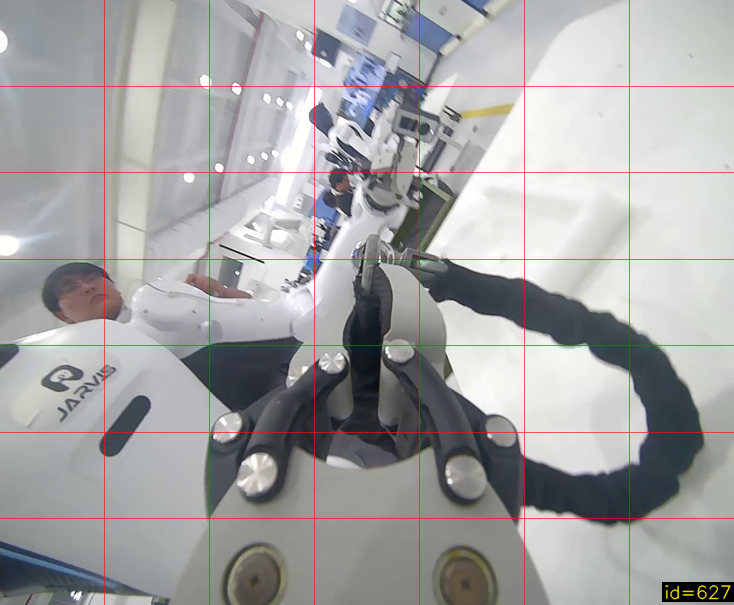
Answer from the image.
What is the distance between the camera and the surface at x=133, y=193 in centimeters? The range from the camera to the surface at x=133, y=193 is 389.3 centimeters.
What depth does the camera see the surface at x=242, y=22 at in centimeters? The distance from the camera to the surface at x=242, y=22 is 443.6 centimeters.
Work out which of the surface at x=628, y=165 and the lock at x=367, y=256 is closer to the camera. Looking at the surface at x=628, y=165 and the lock at x=367, y=256, what sits nearer the lens is the lock at x=367, y=256.
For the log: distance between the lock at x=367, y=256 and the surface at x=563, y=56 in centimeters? Between the lock at x=367, y=256 and the surface at x=563, y=56, the distance is 62.2 centimeters.
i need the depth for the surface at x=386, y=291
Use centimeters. The estimated depth of the surface at x=386, y=291 from the camera is 11.3 centimeters.
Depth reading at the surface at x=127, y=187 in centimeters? From the lens, the surface at x=127, y=187 is about 384.7 centimeters away.
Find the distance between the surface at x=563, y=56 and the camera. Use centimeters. From where the picture was taken, the surface at x=563, y=56 is about 45.6 centimeters away.
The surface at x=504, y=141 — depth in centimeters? Relative to the camera, the surface at x=504, y=141 sits at a depth of 54.4 centimeters.
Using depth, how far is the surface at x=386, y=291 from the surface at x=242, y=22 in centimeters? The distance of the surface at x=386, y=291 from the surface at x=242, y=22 is about 672.2 centimeters.
